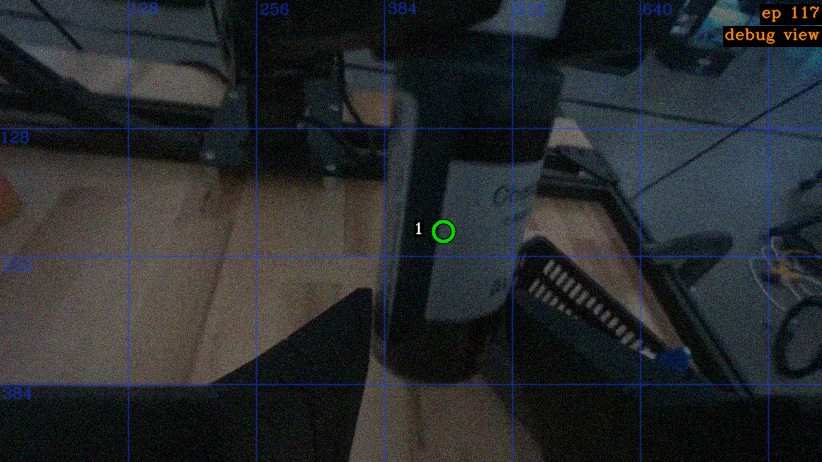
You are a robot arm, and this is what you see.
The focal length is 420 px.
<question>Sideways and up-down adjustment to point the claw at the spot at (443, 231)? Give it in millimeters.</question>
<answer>4 mm left and 28 mm up</answer>
